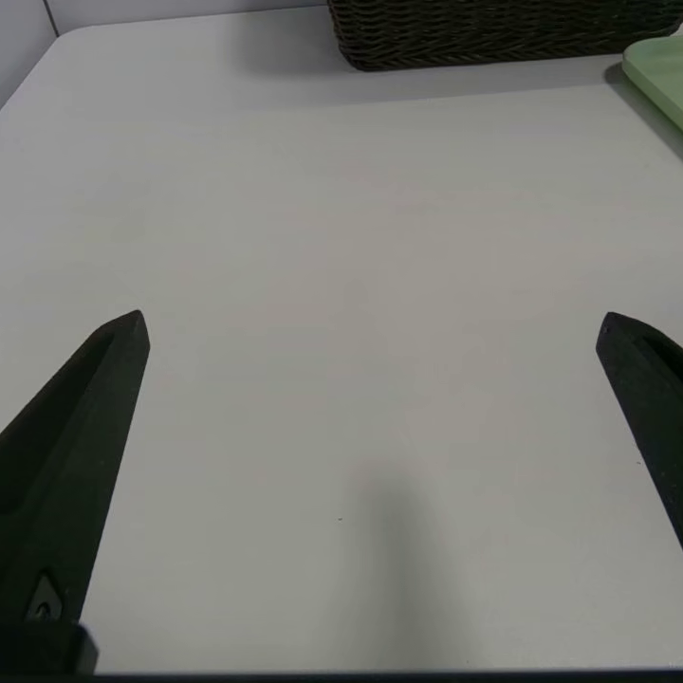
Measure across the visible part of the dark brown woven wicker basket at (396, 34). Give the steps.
Actual size ≈ 22.4 cm
Edge pixels: (337, 35), (662, 35)
Size in pixels = 662 - 337 = 325 px
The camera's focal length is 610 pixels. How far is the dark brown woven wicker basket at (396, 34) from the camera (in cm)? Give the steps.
Depth = focal length · actual size / size in pixels = 610 · 22.4 / 325 = 42.0 cm
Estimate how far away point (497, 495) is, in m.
0.197
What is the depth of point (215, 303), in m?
0.274
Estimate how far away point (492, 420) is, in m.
0.217
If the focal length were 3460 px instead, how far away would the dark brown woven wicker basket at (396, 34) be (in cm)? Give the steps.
Depth = focal length · actual size / size in pixels = 3460 · 22.4 / 325 = 238.5 cm
